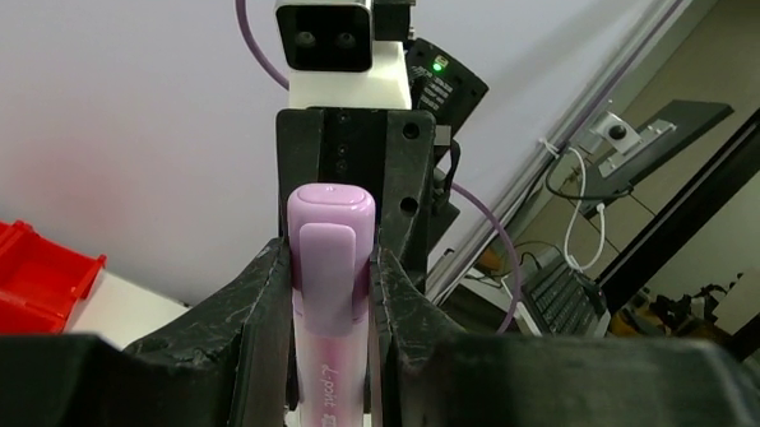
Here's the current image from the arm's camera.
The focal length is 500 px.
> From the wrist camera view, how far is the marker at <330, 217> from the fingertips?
Distance is 23 mm.
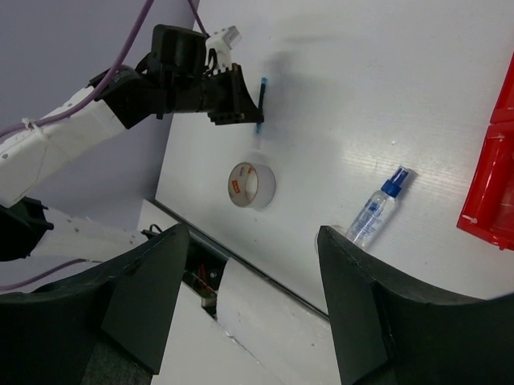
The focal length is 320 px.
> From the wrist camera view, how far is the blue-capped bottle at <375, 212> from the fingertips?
Distance is 344 mm.
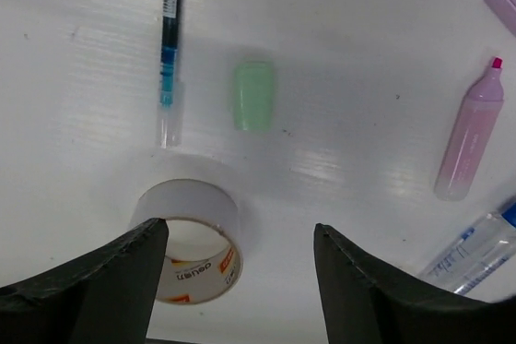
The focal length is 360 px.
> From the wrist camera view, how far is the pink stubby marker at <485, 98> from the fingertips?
Distance is 192 mm.
